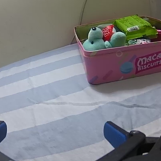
[request] Is it the green snack packet @ x=134, y=25 or pixel x=29, y=22 that's closer to the camera?
A. the green snack packet @ x=134, y=25
B. pixel x=29, y=22
[reply] A. the green snack packet @ x=134, y=25
[request] Pixel x=65, y=73 or pixel x=107, y=36: which one is farther away from the camera?
A. pixel x=65, y=73
B. pixel x=107, y=36
[reply] A. pixel x=65, y=73
[request] What depth would a depth sensor at the camera report for pixel x=152, y=100?
A. 24 cm
B. 43 cm
[reply] A. 24 cm
[request] how much further is pixel x=102, y=82 than pixel x=77, y=131 from the cam
A. 5 cm
B. 9 cm
C. 15 cm
D. 3 cm
[reply] B. 9 cm
[request] Checking: how far is the green snack packet @ x=134, y=25 from the teal plush toy @ x=95, y=39?
A. 13 cm
B. 26 cm
C. 51 cm
[reply] A. 13 cm
[request] How far off is the teal plush toy @ x=95, y=39 from whoever took this picture?
A. 32 cm
B. 53 cm
[reply] A. 32 cm
